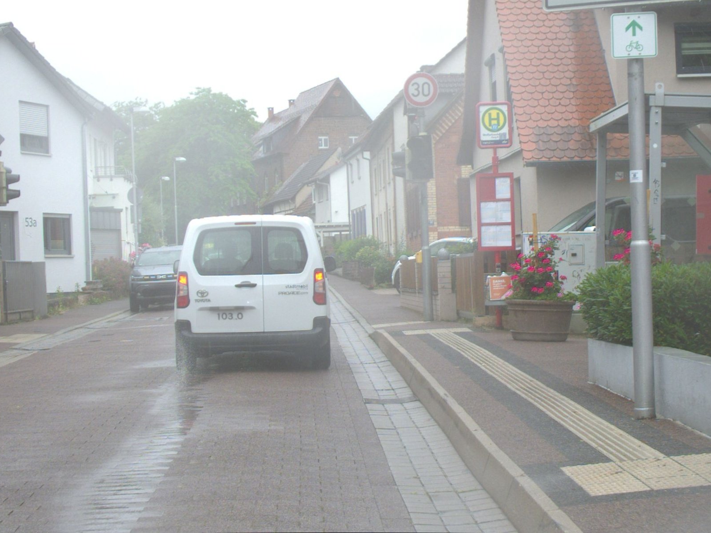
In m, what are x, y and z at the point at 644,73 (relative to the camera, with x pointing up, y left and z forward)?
(3.21, -4.84, 25.56)

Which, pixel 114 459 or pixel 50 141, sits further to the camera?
pixel 50 141

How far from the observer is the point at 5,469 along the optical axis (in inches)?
396

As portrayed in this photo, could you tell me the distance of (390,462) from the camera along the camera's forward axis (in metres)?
10.3

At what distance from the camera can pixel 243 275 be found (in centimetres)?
1662

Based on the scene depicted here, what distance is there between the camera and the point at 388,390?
1514 cm

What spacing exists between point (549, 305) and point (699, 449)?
885 cm

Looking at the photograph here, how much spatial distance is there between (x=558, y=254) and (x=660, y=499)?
10744 mm

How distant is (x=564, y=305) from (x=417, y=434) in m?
6.28

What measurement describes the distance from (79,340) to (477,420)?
49.6 feet

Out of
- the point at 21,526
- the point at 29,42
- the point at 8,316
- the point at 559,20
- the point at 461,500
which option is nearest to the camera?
the point at 21,526

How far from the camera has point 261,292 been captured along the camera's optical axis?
654 inches

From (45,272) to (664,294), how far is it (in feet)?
86.2

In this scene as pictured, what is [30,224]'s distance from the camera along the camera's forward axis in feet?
138

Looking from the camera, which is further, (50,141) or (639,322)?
(50,141)

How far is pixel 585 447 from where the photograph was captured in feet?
31.0

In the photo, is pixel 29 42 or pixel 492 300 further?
pixel 29 42

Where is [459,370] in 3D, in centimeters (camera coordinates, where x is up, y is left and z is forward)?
(-100, -101, 1479)

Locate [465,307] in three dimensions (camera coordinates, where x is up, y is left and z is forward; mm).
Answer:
(-678, -1808, 25171)

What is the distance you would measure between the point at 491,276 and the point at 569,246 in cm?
119

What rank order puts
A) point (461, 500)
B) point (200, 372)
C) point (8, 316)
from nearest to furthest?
point (461, 500)
point (200, 372)
point (8, 316)

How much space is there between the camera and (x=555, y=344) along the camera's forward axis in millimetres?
17361

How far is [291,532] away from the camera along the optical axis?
25.6 feet
